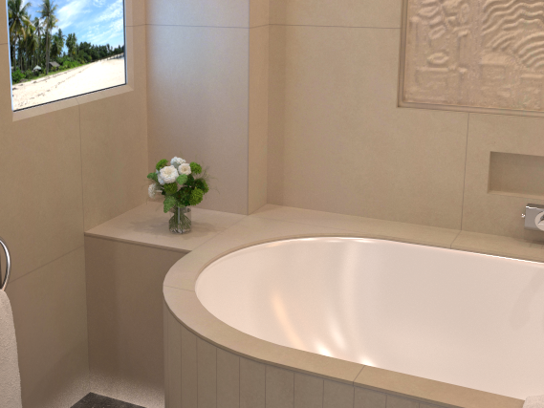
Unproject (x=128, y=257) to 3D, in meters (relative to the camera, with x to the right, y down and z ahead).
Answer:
(-0.43, 0.16, 2.50)

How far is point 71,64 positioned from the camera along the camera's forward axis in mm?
2406

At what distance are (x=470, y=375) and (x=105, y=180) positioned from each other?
1.21 metres

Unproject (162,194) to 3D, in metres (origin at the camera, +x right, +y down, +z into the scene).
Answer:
(-0.34, -0.03, 2.60)

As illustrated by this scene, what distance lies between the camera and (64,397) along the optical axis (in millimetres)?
2566

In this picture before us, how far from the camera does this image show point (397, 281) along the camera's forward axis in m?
2.55

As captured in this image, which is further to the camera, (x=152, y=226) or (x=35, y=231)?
(x=152, y=226)

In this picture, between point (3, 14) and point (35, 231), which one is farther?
point (35, 231)

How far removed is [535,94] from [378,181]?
0.53m

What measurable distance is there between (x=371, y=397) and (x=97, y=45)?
1.38m

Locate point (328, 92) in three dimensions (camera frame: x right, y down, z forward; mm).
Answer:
(177, -354, 2690)

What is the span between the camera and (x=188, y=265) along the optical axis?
7.54ft

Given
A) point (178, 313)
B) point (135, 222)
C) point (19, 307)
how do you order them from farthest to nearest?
1. point (135, 222)
2. point (19, 307)
3. point (178, 313)

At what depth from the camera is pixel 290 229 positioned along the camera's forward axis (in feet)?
8.57

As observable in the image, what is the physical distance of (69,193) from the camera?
245cm

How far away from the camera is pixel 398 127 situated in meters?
2.63

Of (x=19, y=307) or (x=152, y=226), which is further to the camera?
(x=152, y=226)

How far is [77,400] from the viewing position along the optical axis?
8.65ft

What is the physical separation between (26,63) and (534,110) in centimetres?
144

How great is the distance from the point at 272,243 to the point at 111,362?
635mm

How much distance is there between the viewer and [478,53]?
2.51 m

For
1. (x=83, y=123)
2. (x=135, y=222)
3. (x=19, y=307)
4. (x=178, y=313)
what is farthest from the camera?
(x=135, y=222)

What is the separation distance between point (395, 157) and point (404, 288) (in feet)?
1.33
